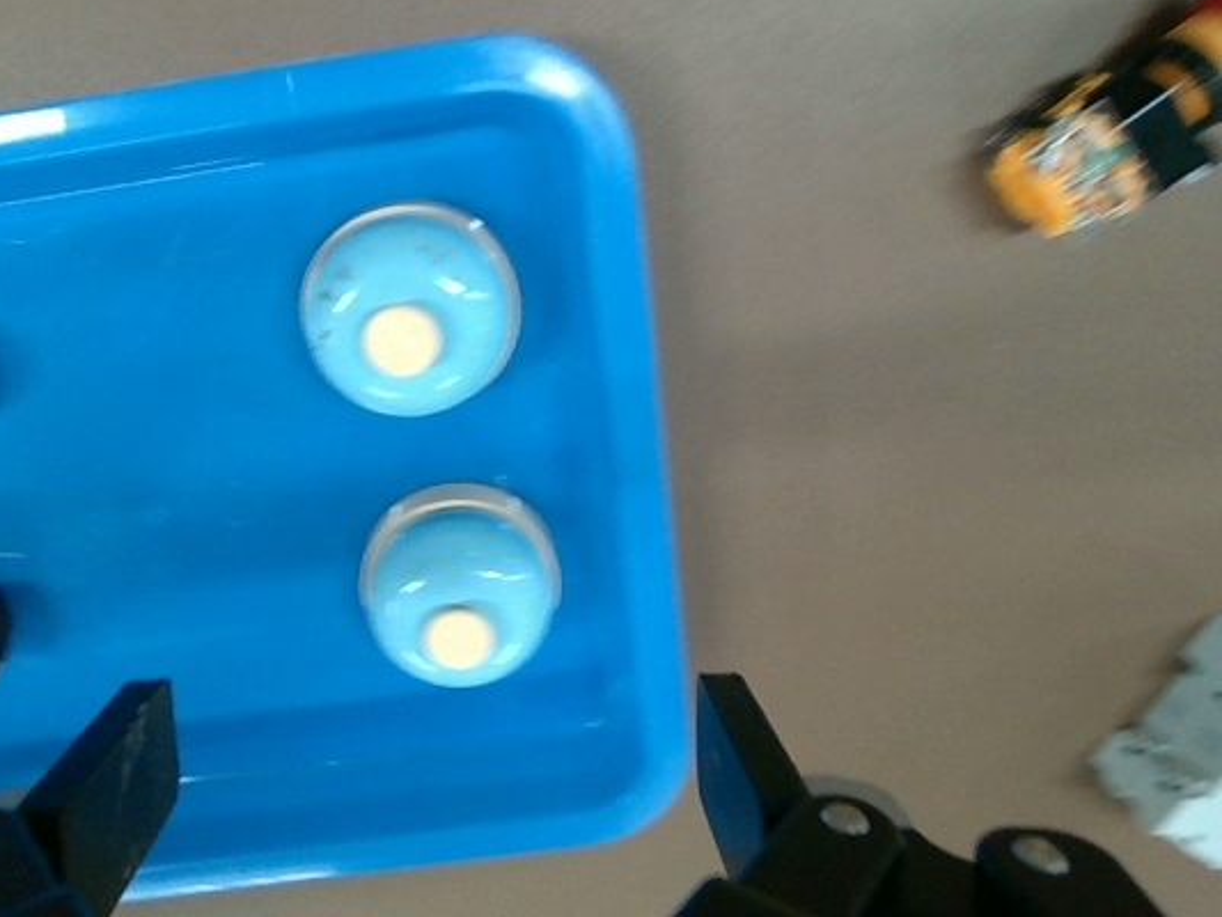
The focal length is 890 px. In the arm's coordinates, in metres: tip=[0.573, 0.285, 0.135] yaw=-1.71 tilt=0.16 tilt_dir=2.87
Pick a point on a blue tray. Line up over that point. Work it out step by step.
Blue tray: at (145, 464)
Spot straight below the gripper: (464, 441)
Gap right in the image: about -0.105 m
Gap up in the image: about -0.007 m
Image right, in the arm's axes = (cos(yaw), sin(yaw)) = (cos(-1.71), sin(-1.71)) = (-0.139, -0.990)
Image up, in the arm's axes = (-sin(yaw), cos(yaw)) = (0.990, -0.139)
Move = gap right * image right + gap up * image up = -0.105 * (-0.139, -0.990) + (-0.007) * (0.990, -0.139) = (0.008, 0.105) m
Target = tip + move = (0.573, 0.285) + (0.008, 0.105) = (0.581, 0.390) m
Distance to move = sqrt(0.008^2 + 0.105^2) = 0.105 m
Already lined up (within 0.02 m)? 0.105 >= 0.02, so no
